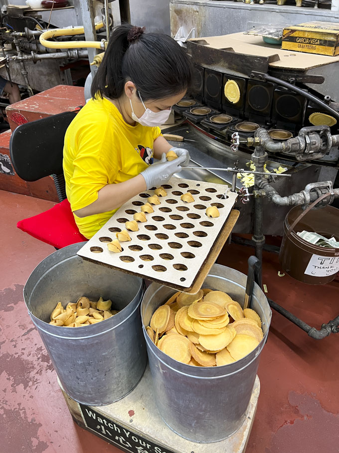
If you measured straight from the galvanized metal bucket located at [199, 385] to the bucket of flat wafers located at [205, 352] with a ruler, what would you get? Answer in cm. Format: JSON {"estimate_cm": 10}
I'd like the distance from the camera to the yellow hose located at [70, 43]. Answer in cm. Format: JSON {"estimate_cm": 205}
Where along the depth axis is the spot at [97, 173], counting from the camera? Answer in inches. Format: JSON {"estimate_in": 46}
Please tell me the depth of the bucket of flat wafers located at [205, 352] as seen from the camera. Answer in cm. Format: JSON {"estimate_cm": 108}
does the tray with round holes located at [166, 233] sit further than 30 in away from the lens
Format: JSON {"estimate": true}
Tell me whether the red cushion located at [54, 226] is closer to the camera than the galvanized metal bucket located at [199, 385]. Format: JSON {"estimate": false}
